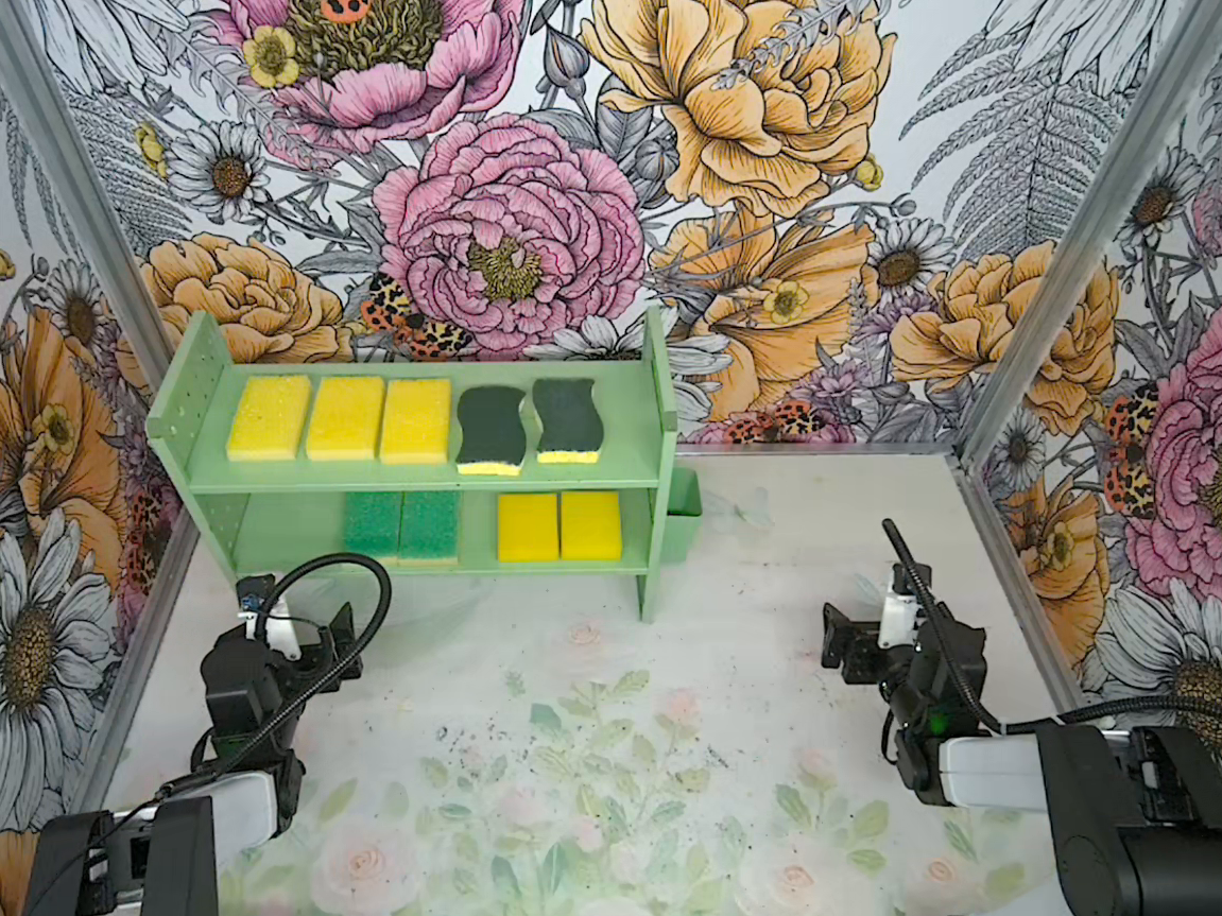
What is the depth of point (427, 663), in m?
1.004
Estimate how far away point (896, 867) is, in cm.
84.7
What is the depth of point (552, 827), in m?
0.873
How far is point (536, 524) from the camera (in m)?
0.958
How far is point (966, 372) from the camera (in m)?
1.193
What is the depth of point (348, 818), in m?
0.881
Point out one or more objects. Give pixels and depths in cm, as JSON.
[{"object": "small yellow sponge", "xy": [527, 521], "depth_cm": 96.0}, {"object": "dark green scrub sponge", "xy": [571, 434], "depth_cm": 84.6}, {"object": "yellow sponge on shelf", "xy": [590, 521], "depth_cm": 96.2}]
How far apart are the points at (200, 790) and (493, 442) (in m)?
0.430
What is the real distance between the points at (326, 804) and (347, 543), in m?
0.290
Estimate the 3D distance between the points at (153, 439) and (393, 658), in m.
0.398
